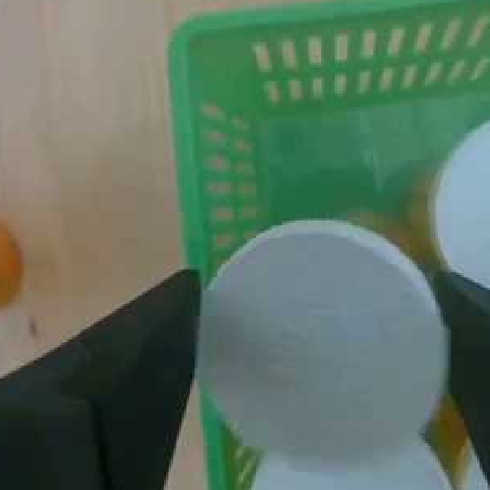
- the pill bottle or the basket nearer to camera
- the pill bottle
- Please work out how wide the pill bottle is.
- around 1.6 inches
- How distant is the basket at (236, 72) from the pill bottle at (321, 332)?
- around 3.3 inches
